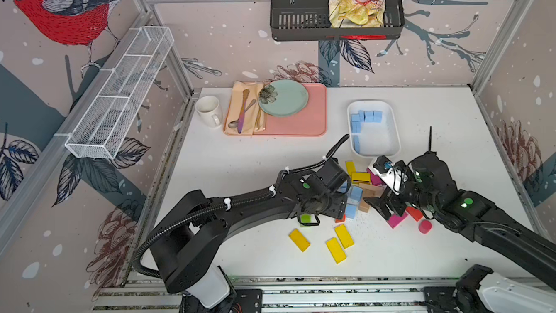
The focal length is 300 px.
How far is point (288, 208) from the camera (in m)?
0.567
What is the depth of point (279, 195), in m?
0.566
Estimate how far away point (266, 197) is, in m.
0.545
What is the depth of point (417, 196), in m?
0.662
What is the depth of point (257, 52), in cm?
113.7
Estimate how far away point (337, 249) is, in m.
0.832
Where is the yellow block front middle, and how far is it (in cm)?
(337, 253), 82.6 cm
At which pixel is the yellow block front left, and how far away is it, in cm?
(303, 244), 83.9 cm
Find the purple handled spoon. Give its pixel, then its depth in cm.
(246, 92), 121.1 cm
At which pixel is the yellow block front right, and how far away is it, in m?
(345, 238), 0.850 m
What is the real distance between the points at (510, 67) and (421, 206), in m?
0.696
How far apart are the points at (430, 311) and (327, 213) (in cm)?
33.6
